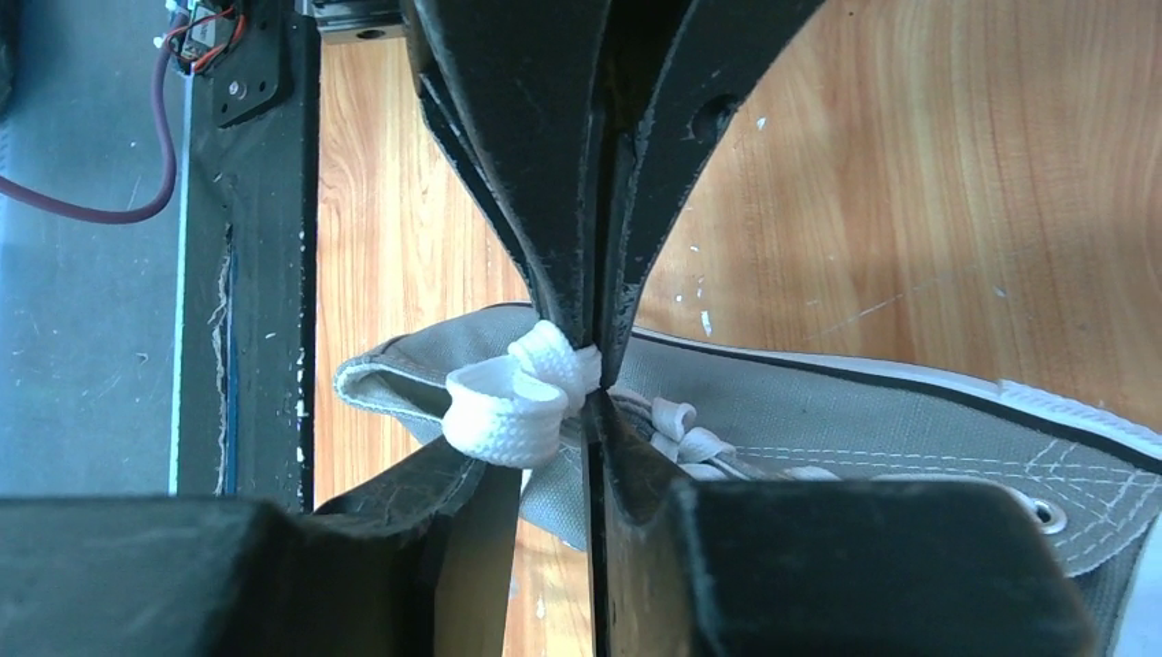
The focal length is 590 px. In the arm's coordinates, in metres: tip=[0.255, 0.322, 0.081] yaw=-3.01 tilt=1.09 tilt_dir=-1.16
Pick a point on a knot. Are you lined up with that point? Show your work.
Knot: at (518, 390)
Going straight down, the gripper lands at: (651, 399)
Offset right in the image: about 0.016 m, after correcting for the viewing angle (in raw pixels, the point is left of the landing spot)
Offset up in the image: about 0.000 m
Image right, in the arm's axes = (cos(yaw), sin(yaw)) = (cos(-3.01), sin(-3.01)) = (-0.991, -0.131)
Image up, in the arm's axes = (-sin(yaw), cos(yaw)) = (0.131, -0.991)
Move = offset right * image right + offset up * image up = 0.016 * (-0.991, -0.131) + 0.000 * (0.131, -0.991) = (-0.016, -0.002) m
New position = tip + move = (0.255, 0.322) + (-0.016, -0.002) = (0.239, 0.320) m
Length of the move = sqrt((-0.016)^2 + (-0.002)^2) = 0.016 m
Lined up (within 0.02 m)? 0.016 < 0.02, so yes
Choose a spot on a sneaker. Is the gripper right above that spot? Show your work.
Sneaker: at (752, 414)
Going straight down, the gripper lands at: (651, 399)
Offset right in the image: about 0.043 m
Offset up in the image: about -0.005 m
Image right, in the arm's axes = (cos(yaw), sin(yaw)) = (cos(-3.01), sin(-3.01)) = (-0.991, -0.131)
Image up, in the arm's axes = (-sin(yaw), cos(yaw)) = (0.131, -0.991)
Move = offset right * image right + offset up * image up = 0.043 * (-0.991, -0.131) + (-0.005) * (0.131, -0.991) = (-0.043, -0.001) m
New position = tip + move = (0.255, 0.322) + (-0.043, -0.001) = (0.212, 0.321) m
Length of the move = sqrt((-0.043)^2 + (-0.001)^2) = 0.043 m
Lined up (within 0.02 m)? 0.043 >= 0.02, so no
